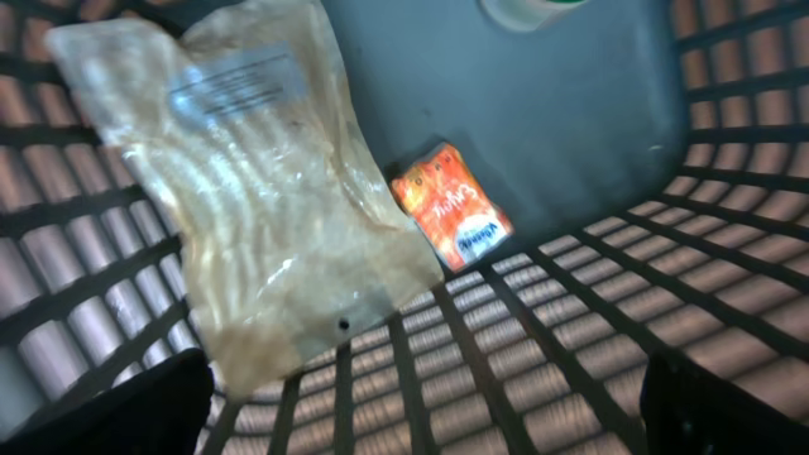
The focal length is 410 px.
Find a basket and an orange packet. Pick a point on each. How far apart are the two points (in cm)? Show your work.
Basket: pixel (708, 253), depth ≈ 22.2 cm
Orange packet: pixel (451, 207), depth ≈ 27.5 cm
Gap in the image plane ≈ 13.8 cm
Depth gap = 27.5 − 22.2 = 5.3 cm
Distance = √(gap in the image plane² + depth gap²) = √(13.8² + 5.3²) = 14.8 cm
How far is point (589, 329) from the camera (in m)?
0.20
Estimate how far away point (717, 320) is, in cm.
17.7
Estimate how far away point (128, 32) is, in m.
0.21
